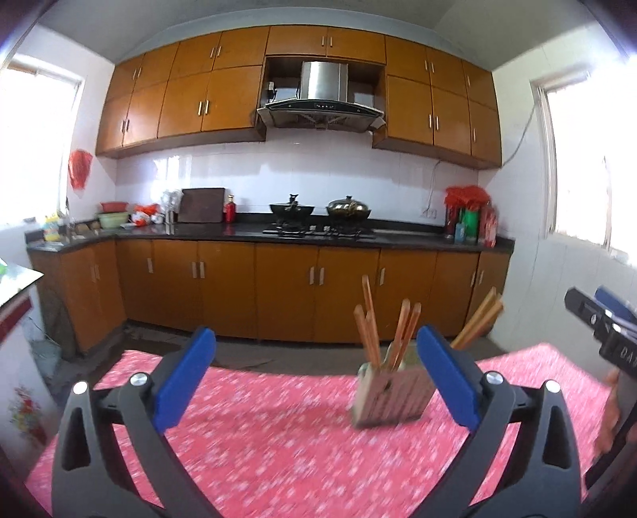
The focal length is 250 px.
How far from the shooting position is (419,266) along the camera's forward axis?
5.045 ft

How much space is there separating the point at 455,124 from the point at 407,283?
1341mm

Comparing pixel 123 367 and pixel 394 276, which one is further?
pixel 394 276

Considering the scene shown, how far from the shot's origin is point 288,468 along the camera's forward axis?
0.255 metres

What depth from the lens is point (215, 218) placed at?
6.232 ft

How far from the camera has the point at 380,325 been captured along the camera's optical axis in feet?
5.343

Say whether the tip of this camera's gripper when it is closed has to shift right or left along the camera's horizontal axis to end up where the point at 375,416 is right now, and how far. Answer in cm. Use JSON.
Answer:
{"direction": "right", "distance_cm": 9.6}

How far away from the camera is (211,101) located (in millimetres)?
1407

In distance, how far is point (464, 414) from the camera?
62mm

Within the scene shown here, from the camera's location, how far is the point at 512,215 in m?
1.535

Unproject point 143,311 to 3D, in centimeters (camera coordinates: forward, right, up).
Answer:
(153.8, -136.3, -40.5)

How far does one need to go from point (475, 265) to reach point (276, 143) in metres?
1.854

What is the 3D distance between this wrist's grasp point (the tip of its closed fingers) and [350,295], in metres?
1.463

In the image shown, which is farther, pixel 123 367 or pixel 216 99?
pixel 216 99

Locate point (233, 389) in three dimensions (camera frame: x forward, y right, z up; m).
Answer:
(0.414, -0.164, -0.253)

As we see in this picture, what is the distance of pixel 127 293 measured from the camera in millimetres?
1499

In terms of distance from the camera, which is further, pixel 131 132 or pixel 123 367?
pixel 131 132

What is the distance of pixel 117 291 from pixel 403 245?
84.64 inches

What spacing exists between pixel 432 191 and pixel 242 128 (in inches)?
66.47

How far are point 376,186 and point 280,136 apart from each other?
92.1 cm

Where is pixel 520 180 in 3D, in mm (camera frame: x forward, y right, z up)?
(1397, 1647, 645)

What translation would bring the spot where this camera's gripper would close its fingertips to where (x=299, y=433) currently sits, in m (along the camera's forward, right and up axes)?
(0.197, -0.029, -0.249)

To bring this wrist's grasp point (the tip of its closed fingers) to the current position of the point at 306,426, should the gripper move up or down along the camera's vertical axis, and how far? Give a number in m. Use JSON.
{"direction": "down", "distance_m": 0.245}

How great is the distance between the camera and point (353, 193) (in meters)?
1.988

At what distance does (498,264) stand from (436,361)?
2025 mm
